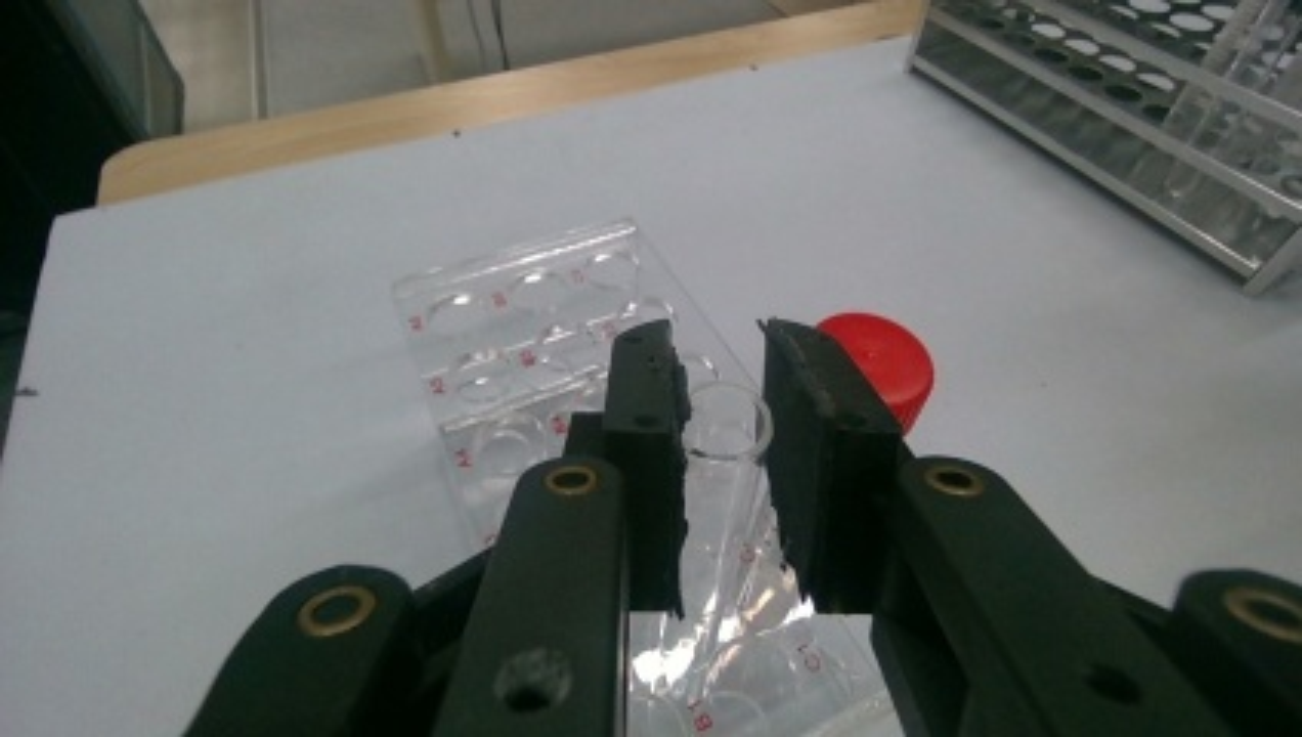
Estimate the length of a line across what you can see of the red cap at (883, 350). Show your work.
True size: about 1.6 cm
Opposite edges: (851, 311), (926, 401)
Apparent size = sqrt((926 - 851)^2 + (401 - 311)^2) = 117 px
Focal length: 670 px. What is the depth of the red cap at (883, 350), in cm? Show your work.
Depth = focal length * true size / apparent size = 670 * 1.6 / 117 = 9.2 cm
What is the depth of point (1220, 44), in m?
0.300
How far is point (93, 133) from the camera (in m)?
1.122
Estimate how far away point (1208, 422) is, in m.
0.254
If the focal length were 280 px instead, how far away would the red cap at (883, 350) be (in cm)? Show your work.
Depth = focal length * true size / apparent size = 280 * 1.6 / 117 = 3.8 cm
